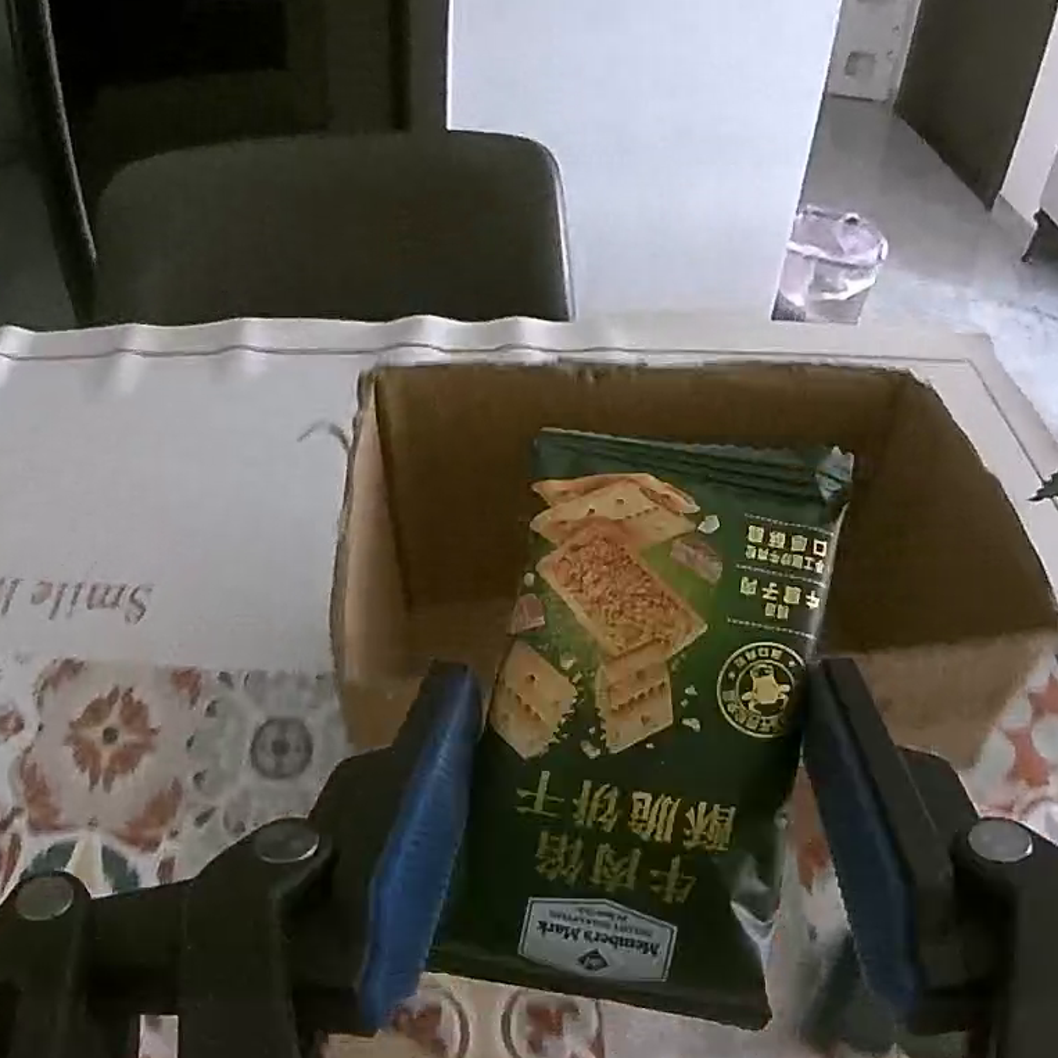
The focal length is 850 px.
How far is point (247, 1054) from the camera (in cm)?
4.8
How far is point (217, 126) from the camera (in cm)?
187.6
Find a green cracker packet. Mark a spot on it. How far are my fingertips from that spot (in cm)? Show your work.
Where the fingertips would meet: at (638, 688), depth ≈ 13.1 cm
Green cracker packet: at (638, 746), depth ≈ 10.9 cm
Ahead = object depth − fingertip depth = 10.9 − 13.1 = -2.2 cm
Right of the fingertips ≈ 0.0 cm
Down from the fingertips ≈ 0.2 cm
Total distance = √(ahead² + right² + down²) = √((-2.2)² + 0.0² + 0.2²) = 2.2 cm
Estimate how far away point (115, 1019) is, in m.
0.06
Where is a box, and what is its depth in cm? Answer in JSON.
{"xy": [939, 596], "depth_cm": 33.8}
